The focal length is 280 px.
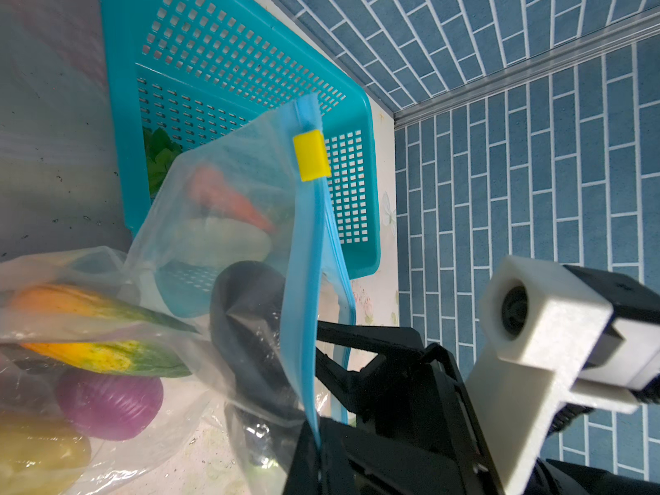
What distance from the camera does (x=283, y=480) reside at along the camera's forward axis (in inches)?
4.44

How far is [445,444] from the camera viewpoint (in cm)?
10.9

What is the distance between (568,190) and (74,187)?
0.83 metres

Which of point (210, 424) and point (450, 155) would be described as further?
point (450, 155)

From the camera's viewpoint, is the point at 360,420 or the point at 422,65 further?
the point at 422,65

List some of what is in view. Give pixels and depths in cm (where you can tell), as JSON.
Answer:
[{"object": "yellow slider", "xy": [308, 155], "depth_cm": 9.2}, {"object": "light-blue zipper", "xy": [303, 265]}]

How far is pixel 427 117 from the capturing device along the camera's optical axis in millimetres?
811

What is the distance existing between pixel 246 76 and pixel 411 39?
393mm

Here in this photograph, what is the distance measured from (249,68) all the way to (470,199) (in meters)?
0.62

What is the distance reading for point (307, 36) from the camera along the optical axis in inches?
20.68

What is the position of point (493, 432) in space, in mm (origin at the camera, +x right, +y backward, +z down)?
(66, -109, 70)

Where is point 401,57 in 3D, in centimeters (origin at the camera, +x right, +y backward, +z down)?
(14.9, -62.4, -36.9)

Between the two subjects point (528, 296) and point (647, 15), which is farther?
point (647, 15)

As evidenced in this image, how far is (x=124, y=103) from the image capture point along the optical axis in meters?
0.18

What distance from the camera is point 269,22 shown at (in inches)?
11.43

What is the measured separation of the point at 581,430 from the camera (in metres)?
0.59

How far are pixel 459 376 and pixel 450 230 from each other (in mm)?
684

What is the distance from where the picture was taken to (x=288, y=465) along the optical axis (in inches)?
4.07
